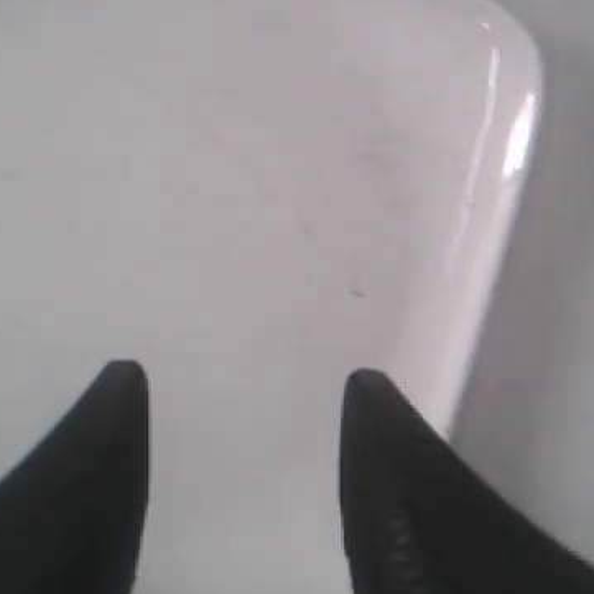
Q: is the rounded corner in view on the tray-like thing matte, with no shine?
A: No, it's glossy with bright highlights.
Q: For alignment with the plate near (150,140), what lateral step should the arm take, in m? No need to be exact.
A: left 0.04
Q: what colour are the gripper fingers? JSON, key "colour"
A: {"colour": "black"}
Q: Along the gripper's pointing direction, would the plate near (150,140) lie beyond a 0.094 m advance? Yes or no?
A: yes
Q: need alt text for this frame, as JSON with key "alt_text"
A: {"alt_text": "Blurry wrist-camera view of two dark gripper fingers over a pale, shiny surface with a rounded corner"}
